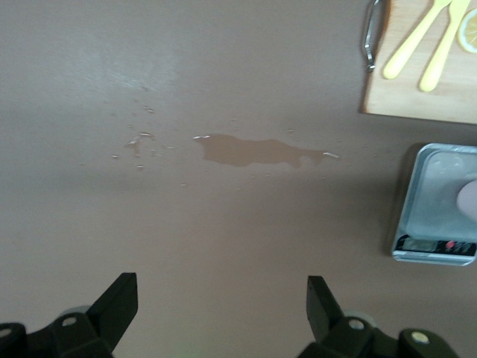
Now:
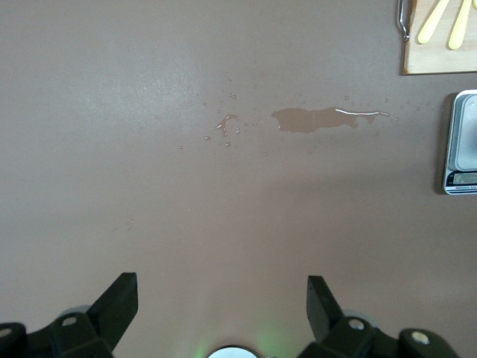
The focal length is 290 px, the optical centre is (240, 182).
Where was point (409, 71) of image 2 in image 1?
[369, 110]
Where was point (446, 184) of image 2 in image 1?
[394, 248]
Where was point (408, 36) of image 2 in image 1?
[372, 67]
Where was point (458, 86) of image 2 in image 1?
[426, 136]
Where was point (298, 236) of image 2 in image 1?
[218, 282]
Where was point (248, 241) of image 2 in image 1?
[159, 280]
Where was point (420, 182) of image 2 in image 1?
[367, 240]
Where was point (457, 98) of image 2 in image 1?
[421, 150]
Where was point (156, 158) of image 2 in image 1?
[52, 172]
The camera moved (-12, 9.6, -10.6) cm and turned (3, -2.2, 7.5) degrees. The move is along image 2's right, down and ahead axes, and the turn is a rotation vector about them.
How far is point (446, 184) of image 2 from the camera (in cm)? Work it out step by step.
In image 1: (394, 248)
Lens distortion: small
With the camera's turn undone = (394, 248) rotated by (-3, 2.2, -7.5) degrees = (419, 244)
Disparity in y = 244 - 184 = 60 px
Pixels from centre = 244 - 182 = 62 px
Depth = (focal length * move down - pixels from centre * move ahead) / disparity = (290 * 9.6 - 62 * (-10.6)) / 60 = (2784 - (-657.2)) / 60 = 3441.2 / 60 = 57.4 cm
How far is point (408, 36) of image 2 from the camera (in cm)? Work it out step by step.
In image 1: (372, 67)
Lens distortion: small
With the camera's turn undone = (372, 67) rotated by (-3, 2.2, -7.5) degrees = (368, 66)
Disparity in x = 368 - 408 = -40 px
Pixels from centre = 368 - 240 = 128 px
Depth = (focal length * move right - pixels from centre * move ahead) / disparity = (290 * (-12) - 128 * (-10.6)) / (-40) = (-3480 - (-1356.8)) / (-40) = -2123.2 / (-40) = 53.1 cm
